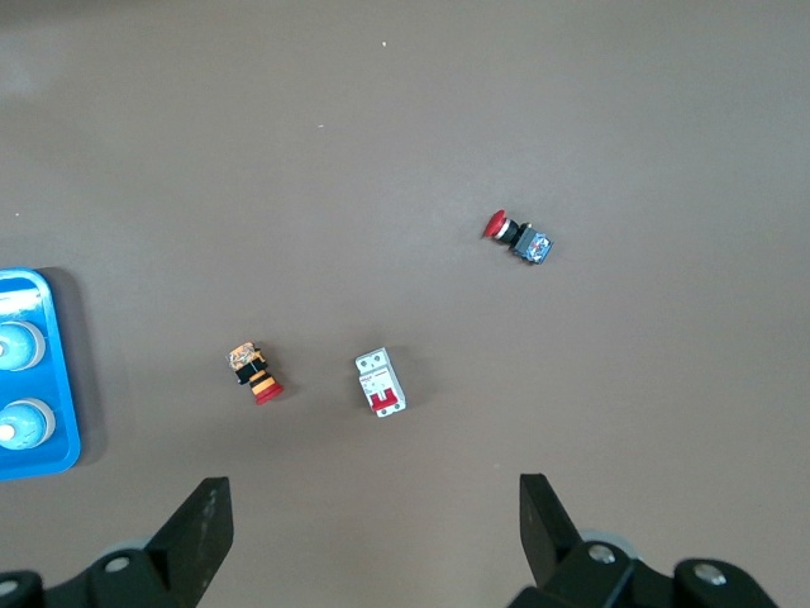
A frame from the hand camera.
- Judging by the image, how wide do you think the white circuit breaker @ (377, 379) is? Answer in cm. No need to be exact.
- I'd estimate 4cm.
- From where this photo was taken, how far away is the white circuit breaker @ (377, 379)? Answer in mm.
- Approximately 572mm.
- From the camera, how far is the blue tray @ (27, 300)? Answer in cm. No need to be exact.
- It's about 62cm away.
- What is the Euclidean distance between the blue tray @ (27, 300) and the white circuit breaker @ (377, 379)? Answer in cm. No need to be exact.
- About 47cm apart.
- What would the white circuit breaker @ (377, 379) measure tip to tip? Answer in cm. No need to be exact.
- Maybe 8cm.
